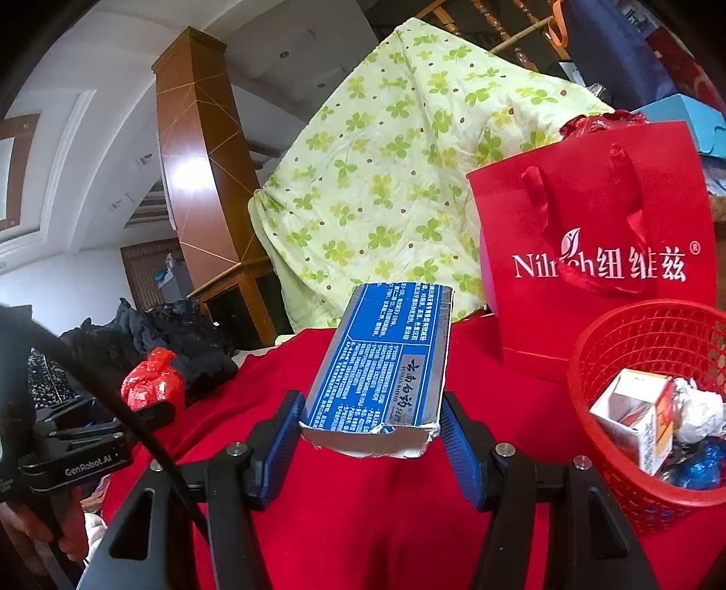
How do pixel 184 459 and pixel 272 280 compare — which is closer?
pixel 184 459

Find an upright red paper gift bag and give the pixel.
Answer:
(590, 204)

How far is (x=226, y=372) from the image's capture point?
2.809 ft

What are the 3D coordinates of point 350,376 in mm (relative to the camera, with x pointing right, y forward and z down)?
(-7, 119, 24)

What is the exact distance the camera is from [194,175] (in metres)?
1.028

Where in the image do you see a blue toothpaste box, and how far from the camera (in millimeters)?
(381, 354), 125 millimeters

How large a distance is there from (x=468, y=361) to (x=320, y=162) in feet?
3.420

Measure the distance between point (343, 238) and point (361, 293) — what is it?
3.304 ft

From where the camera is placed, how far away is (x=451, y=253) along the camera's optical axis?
96.9 cm

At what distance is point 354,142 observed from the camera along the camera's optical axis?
3.311 ft

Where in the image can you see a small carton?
[635,418]

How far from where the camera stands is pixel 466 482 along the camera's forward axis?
3.06 inches

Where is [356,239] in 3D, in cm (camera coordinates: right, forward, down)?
(-4.4, 109.2, -32.5)

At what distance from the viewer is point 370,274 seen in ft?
3.511

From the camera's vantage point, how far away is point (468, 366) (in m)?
0.500

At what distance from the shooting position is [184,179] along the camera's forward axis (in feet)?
3.445

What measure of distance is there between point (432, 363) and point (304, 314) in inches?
46.65

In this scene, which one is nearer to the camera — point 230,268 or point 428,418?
point 428,418

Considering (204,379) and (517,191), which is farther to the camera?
(204,379)

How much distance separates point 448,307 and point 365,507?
265 millimetres
